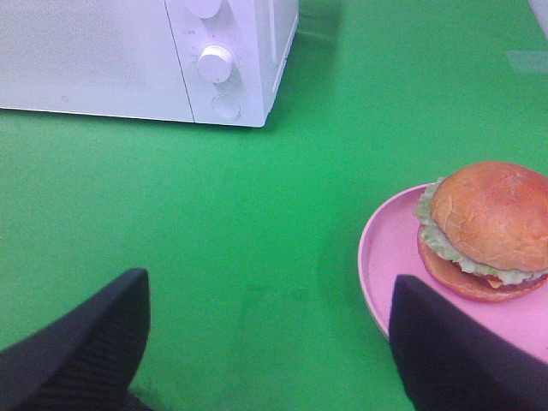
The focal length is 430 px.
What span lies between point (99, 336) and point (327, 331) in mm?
309

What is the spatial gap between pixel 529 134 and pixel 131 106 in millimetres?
484

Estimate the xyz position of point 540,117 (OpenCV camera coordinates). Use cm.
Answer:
(32.7, -8.9, 53.1)

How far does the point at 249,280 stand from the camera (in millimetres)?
404

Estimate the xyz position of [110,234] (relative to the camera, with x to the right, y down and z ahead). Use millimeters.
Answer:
(-170, 46, 448)

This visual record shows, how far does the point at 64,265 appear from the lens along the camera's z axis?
1.399 feet

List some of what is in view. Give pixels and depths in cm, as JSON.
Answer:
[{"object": "pink plate", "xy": [390, 258], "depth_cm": 39.1}, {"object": "burger", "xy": [485, 232], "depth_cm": 30.9}]

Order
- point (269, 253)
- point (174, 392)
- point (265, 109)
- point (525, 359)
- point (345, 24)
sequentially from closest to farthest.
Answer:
1. point (525, 359)
2. point (174, 392)
3. point (269, 253)
4. point (265, 109)
5. point (345, 24)

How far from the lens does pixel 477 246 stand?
0.32m

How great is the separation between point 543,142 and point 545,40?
0.759ft

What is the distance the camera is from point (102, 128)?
56.3 cm

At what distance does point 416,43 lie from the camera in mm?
650

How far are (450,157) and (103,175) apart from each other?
404 mm

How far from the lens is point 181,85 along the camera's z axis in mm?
499

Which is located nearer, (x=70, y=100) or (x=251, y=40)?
(x=251, y=40)

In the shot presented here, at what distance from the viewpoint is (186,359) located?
36.0 cm

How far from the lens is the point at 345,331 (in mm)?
367

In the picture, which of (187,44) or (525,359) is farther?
(187,44)
